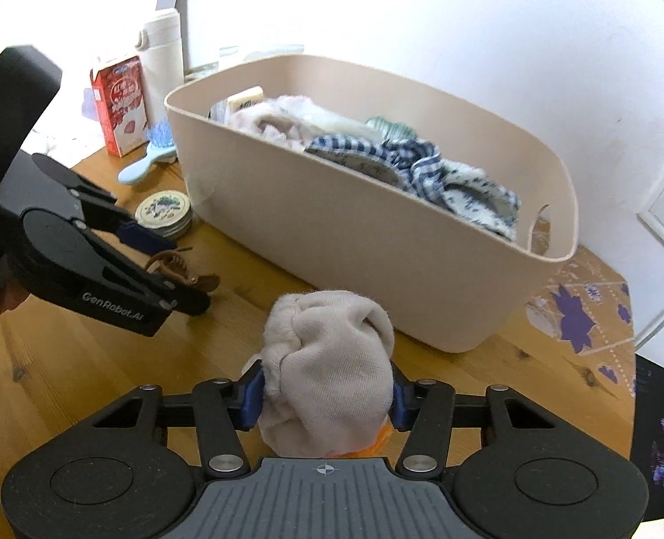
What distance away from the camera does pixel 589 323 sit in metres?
0.26

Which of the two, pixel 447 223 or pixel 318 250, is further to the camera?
pixel 318 250

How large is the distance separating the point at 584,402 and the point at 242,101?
424 mm

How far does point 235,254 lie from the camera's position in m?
0.26

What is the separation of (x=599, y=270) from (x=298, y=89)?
17.13 inches

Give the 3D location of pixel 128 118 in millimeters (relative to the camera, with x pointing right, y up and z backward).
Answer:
(-258, 199, -329)

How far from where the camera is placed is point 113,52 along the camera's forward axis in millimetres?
271

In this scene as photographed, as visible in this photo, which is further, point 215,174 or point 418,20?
point 418,20

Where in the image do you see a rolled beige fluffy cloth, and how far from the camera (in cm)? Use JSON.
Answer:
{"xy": [332, 370], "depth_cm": 10.4}

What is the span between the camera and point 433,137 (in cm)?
30.4

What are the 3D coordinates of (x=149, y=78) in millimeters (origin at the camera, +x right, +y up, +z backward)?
(-226, 246, -314)

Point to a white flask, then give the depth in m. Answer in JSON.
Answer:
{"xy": [165, 58], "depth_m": 0.305}

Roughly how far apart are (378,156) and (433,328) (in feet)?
0.36

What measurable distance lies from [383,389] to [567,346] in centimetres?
24.9

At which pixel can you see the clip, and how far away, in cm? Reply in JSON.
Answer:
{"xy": [182, 269], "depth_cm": 21.4}

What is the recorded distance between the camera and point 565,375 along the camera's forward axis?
8.77 inches

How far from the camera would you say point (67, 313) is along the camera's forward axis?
0.664ft

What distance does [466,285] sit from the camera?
0.518 feet

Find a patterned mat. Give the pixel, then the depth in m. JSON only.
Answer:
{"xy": [582, 309], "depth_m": 0.277}

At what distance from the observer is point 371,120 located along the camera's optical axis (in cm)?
31.9

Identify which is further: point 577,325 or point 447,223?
point 577,325
